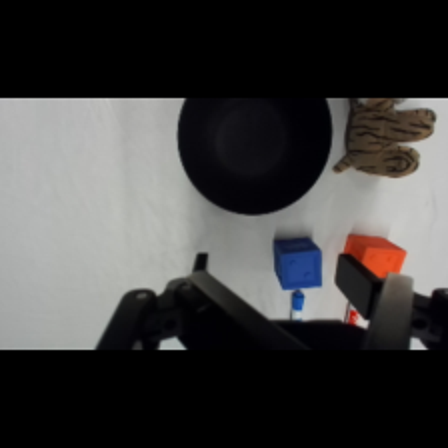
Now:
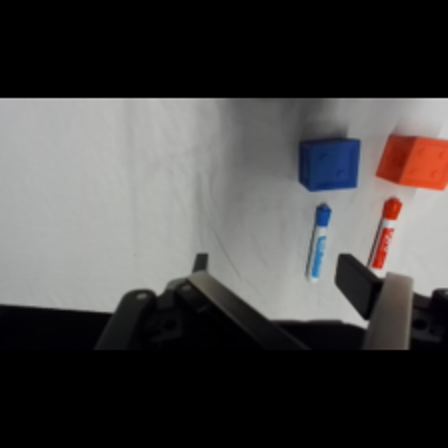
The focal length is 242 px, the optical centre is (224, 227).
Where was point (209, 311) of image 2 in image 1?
on the gripper
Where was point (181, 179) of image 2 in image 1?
[171, 271]
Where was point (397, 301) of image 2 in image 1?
on the gripper
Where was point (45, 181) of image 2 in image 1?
[47, 275]
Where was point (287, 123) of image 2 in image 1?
[261, 226]
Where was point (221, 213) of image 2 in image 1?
hidden
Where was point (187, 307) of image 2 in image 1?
on the gripper
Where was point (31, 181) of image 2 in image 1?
[34, 275]
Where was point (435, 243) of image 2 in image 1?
hidden
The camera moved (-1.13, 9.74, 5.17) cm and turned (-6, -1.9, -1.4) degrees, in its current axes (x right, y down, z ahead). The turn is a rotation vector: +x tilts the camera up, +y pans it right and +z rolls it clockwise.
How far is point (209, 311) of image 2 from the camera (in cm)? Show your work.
Match in image 1: it moves with the camera, so can't triangulate
Estimated depth ≈ 9.3 cm
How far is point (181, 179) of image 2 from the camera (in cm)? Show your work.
Match in image 1: (171, 271)
Lens distortion: small
Corrected for the turn = (171, 271) rotated by (6, 1.9, 1.4) degrees = (179, 244)
Disparity in y = 244 - 179 = 65 px
Pixels from centre = 244 - 227 = 17 px
Depth = (focal length * move down - pixels from centre * move ahead) / disparity = (242 * 9.74 - 17 * 5.17) / 65 = (2357.08 - 87.89) / 65 = 2269.19 / 65 = 34.9 cm
